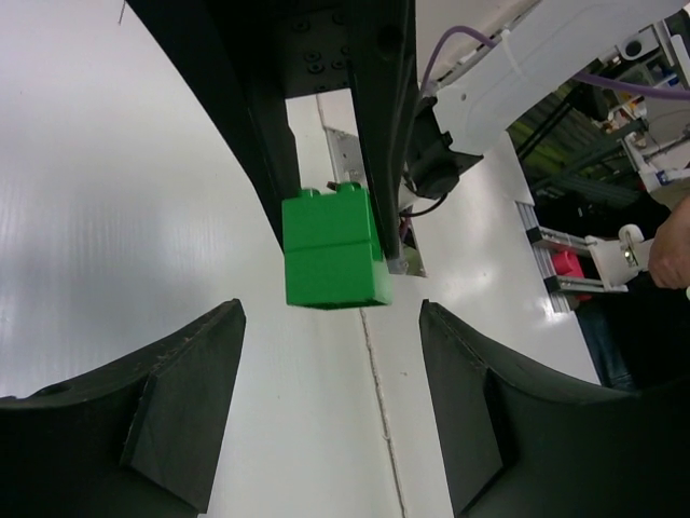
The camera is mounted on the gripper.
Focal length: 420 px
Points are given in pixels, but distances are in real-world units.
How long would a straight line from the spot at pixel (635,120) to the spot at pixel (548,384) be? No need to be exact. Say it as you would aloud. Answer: Three thousand seven hundred twenty-four millimetres
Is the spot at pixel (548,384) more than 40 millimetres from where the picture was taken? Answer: Yes
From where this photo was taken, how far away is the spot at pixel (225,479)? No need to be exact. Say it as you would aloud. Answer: Three hundred seventeen millimetres
